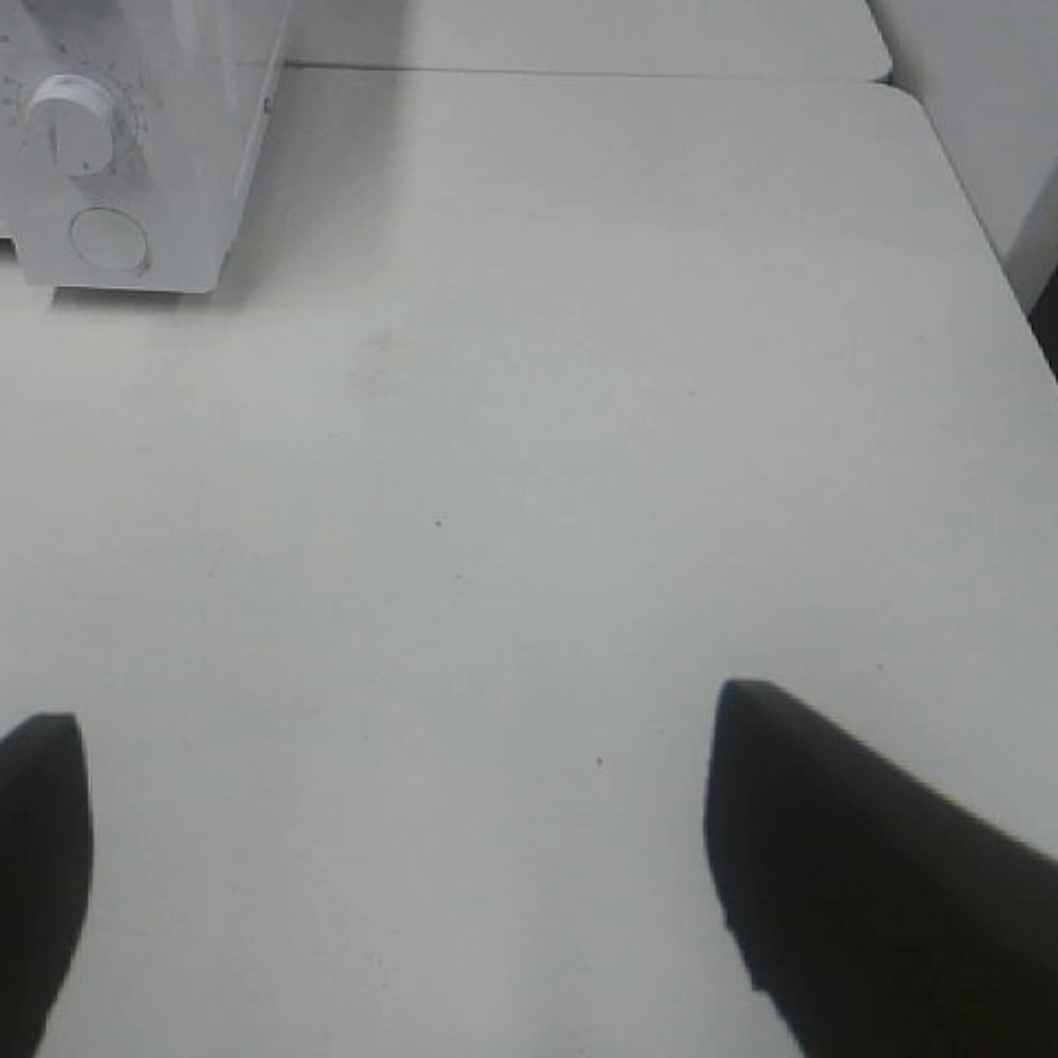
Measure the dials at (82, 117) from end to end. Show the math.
Real size ~ 3.9 cm
Opposite edges: (43, 157), (111, 90)
Size in the image = sqrt((111 - 43)**2 + (157 - 90)**2) = 95 px
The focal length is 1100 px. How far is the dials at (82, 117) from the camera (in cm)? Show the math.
Distance = focal length * real size / size in the image = 1100 * 3.9 / 95 = 45.2 cm
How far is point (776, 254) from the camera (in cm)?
55.7
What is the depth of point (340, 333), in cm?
51.7
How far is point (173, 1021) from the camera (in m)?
0.328
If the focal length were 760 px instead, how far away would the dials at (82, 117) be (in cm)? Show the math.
Distance = focal length * real size / size in the image = 760 * 3.9 / 95 = 31.2 cm
